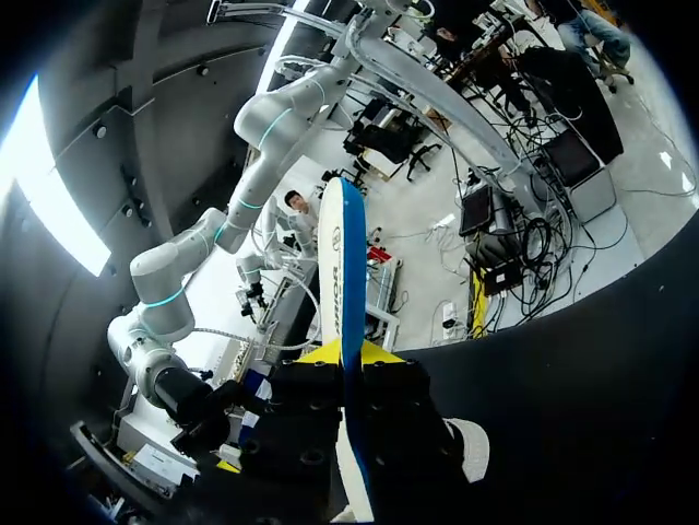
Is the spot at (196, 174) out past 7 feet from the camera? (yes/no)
Yes.
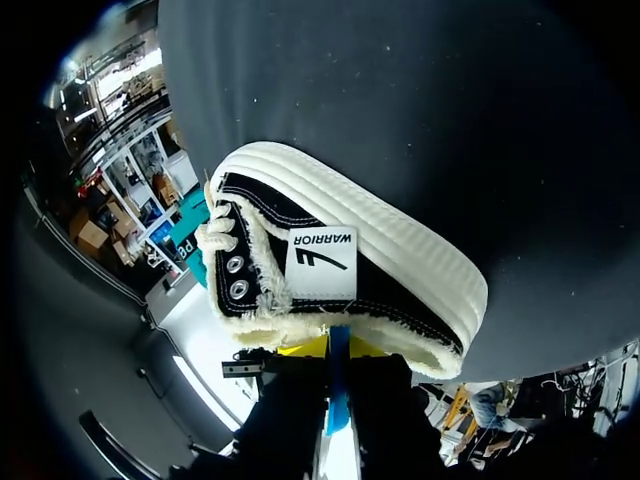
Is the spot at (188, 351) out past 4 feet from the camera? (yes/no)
Yes.
